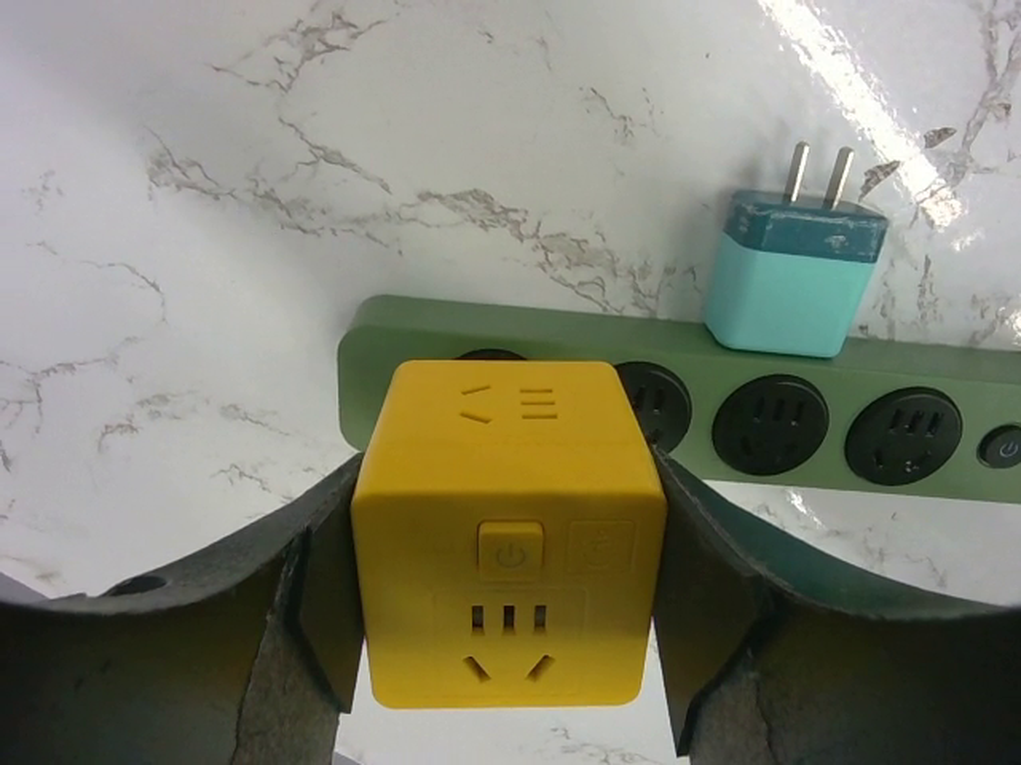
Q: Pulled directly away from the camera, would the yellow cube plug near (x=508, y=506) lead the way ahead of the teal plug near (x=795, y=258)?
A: no
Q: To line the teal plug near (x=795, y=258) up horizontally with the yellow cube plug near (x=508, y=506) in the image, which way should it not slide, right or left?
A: right
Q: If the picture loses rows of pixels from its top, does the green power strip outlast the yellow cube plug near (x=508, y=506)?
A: no
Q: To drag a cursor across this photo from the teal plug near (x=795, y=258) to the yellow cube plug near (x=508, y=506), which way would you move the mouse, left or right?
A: left
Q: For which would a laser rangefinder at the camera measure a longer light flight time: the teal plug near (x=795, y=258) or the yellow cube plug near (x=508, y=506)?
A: the teal plug
